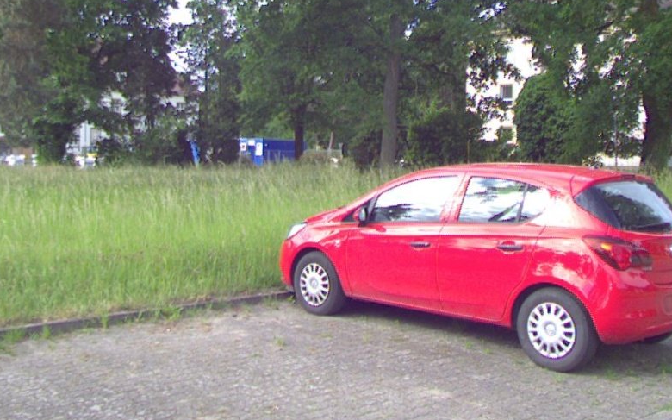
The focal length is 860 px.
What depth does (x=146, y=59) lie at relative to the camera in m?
53.7

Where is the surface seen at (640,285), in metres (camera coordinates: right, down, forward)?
(2.15, 0.51, 6.35)

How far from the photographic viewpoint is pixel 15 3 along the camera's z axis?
20645 millimetres

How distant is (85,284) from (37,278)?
457 millimetres

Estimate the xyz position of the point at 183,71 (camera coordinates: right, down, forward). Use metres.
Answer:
(-9.80, -8.52, 53.72)

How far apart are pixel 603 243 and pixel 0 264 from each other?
212 inches

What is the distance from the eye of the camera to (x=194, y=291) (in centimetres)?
833

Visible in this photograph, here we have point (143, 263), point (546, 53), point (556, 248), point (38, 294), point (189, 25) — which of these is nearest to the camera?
point (556, 248)

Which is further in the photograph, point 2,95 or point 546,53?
point 546,53

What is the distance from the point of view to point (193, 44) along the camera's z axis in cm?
5175

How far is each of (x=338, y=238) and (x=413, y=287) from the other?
0.93 metres

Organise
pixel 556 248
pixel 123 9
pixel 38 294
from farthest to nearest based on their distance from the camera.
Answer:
pixel 123 9
pixel 38 294
pixel 556 248

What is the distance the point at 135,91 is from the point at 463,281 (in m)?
47.0

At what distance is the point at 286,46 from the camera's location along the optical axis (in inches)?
1238

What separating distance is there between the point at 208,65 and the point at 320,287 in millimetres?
46948

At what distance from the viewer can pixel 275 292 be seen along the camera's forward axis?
8802mm

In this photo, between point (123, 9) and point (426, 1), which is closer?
point (426, 1)

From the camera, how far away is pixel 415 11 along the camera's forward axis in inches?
1324

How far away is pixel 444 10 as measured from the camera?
30.1 m

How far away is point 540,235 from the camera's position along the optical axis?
21.9 feet

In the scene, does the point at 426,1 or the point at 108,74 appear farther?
the point at 108,74

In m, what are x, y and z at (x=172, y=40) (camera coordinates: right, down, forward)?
(-10.70, -10.62, 54.87)

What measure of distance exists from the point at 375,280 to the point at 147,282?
2.24m
